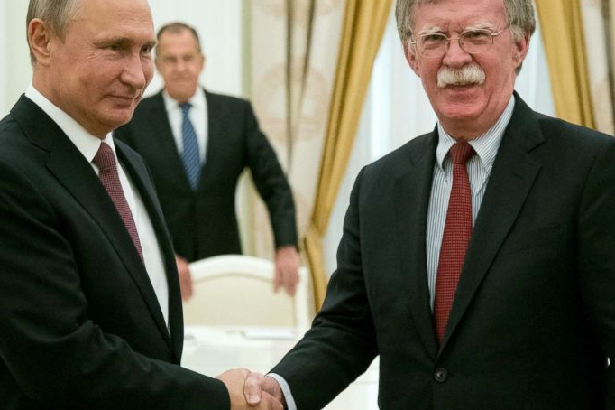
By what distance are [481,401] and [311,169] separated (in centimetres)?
410

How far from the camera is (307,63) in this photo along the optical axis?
19.2 ft

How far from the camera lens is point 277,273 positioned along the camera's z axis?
3995mm

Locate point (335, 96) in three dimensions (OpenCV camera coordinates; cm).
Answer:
(15, -58, 588)

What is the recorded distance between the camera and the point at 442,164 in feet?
6.47

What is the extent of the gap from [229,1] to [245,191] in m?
1.01

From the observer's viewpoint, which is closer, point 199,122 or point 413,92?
point 199,122

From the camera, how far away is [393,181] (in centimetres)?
202

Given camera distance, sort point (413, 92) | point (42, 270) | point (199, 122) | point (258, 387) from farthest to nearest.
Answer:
point (413, 92)
point (199, 122)
point (258, 387)
point (42, 270)

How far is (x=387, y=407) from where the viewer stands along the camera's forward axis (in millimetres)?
1901

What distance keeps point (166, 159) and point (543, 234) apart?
3217 millimetres

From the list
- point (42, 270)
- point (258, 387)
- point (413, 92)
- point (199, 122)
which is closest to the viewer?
point (42, 270)

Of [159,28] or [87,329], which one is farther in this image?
[159,28]

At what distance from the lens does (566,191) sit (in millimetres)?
1788

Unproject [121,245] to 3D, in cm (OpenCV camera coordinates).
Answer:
(-31, 7, 182)

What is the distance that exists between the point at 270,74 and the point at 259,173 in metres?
1.01

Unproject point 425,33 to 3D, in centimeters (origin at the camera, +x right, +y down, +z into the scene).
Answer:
(20, -29, 191)

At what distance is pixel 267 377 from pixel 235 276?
71.2 inches

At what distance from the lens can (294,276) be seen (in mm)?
3969

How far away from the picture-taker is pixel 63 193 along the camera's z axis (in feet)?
5.89

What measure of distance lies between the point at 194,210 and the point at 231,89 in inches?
43.8

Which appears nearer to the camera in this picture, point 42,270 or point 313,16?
point 42,270

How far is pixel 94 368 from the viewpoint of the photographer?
1746 millimetres
